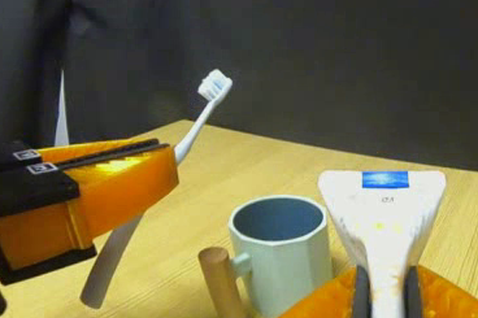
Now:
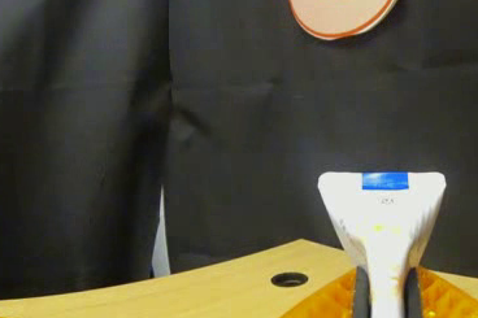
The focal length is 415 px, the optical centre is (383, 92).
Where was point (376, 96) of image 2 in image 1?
out of view
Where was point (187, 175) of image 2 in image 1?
[83, 62]
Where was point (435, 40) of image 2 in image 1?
out of view
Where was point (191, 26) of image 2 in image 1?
out of view
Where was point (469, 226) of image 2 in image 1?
[310, 96]
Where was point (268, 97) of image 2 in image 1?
out of view
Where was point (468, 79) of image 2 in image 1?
out of view
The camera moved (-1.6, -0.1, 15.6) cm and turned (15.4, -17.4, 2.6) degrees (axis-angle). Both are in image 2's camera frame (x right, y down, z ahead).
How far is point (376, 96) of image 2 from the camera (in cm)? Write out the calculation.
Match in image 1: out of view, so can't triangulate
Depth ≈ 53.0 cm
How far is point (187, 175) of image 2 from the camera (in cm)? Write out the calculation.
Match in image 1: (83, 62)
Lens distortion: too large to triangulate
Depth ≈ 78.6 cm
